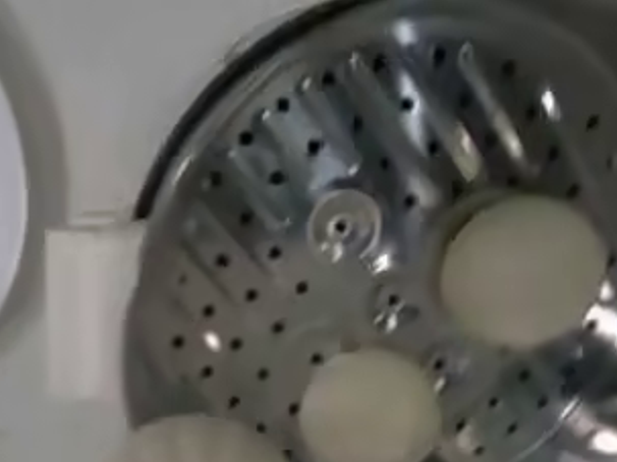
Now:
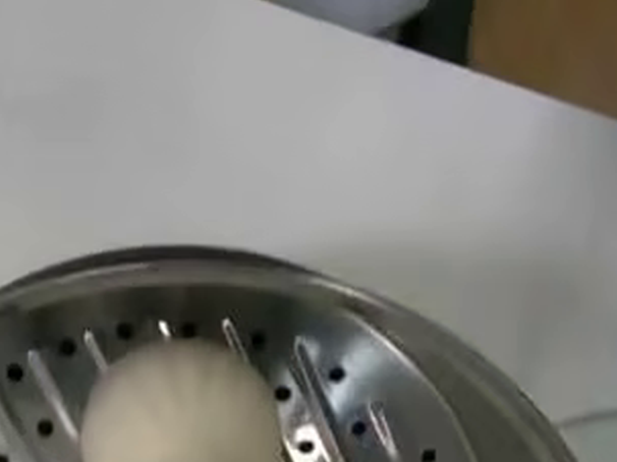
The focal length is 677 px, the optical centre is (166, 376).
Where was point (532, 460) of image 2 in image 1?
out of view
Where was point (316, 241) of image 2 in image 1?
out of view
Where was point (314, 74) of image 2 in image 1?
out of view
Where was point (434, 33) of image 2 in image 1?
out of view
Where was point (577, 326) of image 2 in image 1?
out of view
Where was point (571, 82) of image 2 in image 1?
out of view
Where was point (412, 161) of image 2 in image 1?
out of view
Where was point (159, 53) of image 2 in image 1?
out of view
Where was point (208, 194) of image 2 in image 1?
out of view
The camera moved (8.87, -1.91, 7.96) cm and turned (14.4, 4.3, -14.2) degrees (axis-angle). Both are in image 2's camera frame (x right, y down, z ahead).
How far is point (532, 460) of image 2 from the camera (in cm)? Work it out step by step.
In image 1: out of view, so can't triangulate
Depth ≈ 21.5 cm
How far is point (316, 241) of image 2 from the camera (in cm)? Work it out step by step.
In image 1: out of view, so can't triangulate
Depth ≈ 40.7 cm
